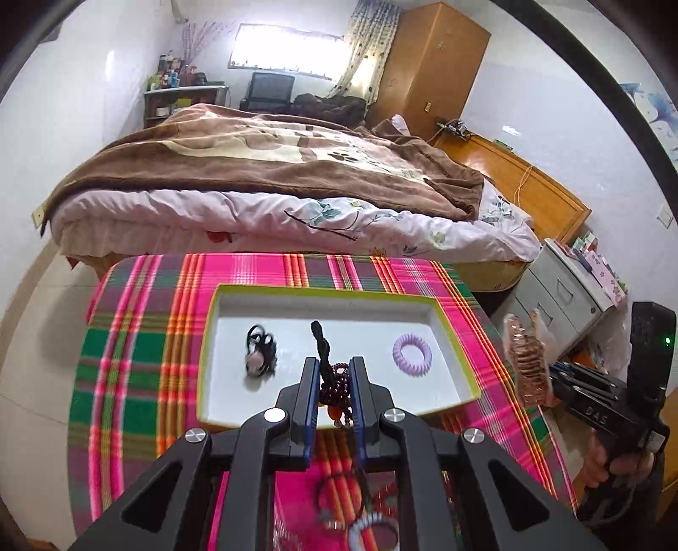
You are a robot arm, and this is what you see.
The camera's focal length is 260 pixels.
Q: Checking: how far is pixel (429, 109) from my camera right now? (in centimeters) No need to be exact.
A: approximately 165cm
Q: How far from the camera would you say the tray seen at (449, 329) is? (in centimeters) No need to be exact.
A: approximately 31cm
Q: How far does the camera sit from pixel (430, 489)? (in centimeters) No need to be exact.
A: approximately 4cm
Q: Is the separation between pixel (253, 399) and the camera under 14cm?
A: no
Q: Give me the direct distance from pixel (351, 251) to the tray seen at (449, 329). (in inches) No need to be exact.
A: approximately 16in
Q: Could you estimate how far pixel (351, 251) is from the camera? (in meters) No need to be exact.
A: approximately 0.66m
